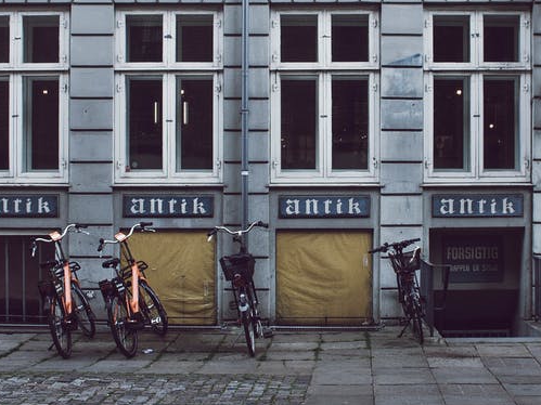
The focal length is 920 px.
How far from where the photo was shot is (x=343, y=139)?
1194 cm

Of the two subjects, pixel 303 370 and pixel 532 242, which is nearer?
pixel 303 370

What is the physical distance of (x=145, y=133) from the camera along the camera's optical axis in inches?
477

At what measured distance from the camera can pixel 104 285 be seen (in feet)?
33.5

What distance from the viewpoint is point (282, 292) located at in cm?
1192

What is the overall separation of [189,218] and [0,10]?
3.68 meters

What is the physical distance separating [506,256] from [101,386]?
235 inches

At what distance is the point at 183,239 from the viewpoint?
12.0 metres

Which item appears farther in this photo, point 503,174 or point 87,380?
point 503,174

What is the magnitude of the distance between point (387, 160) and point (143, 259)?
11.1 ft

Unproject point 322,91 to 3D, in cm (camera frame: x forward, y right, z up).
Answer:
(1189, 68, 144)

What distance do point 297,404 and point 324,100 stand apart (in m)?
5.12

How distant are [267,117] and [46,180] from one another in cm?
299

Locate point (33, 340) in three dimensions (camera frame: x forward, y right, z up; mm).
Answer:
(11323, -2843, -1653)

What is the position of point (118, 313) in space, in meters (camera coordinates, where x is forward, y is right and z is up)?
(10.23, -1.65, -1.21)

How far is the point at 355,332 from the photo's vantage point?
1150cm

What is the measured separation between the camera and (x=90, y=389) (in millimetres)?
8468

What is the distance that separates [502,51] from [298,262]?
12.6ft

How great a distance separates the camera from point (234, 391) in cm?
828

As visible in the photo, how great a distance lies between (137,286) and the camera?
10629 millimetres

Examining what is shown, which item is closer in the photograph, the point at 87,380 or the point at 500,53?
the point at 87,380
